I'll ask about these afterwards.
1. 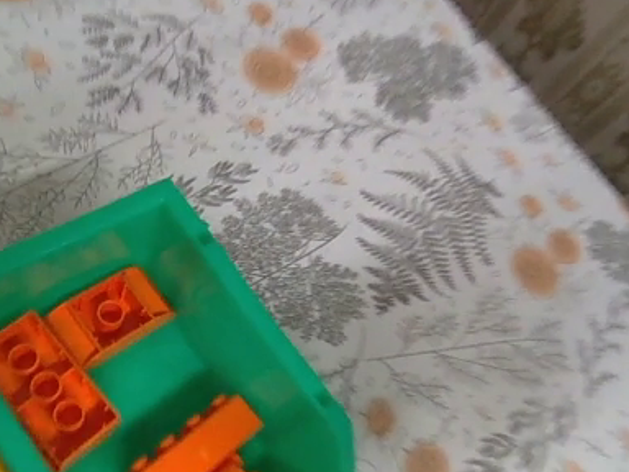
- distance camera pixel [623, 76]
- about 56.2 cm
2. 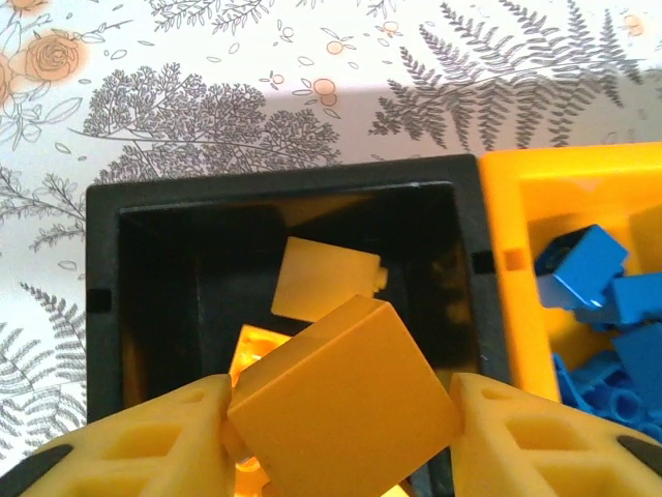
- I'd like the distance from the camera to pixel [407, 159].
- about 12.5 cm
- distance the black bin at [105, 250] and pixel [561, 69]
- about 24.2 cm
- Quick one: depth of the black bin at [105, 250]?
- about 11.5 cm
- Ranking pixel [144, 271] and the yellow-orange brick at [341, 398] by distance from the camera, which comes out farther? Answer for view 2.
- pixel [144, 271]
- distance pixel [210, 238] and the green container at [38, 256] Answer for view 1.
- about 7.4 cm
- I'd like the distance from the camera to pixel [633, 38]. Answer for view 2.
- about 22.8 cm
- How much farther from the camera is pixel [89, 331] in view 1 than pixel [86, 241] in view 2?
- 18.5 cm
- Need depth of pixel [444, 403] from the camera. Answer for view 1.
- about 38.5 cm
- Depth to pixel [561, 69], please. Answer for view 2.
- about 22.3 cm
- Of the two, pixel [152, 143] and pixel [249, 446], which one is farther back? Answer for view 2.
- pixel [152, 143]
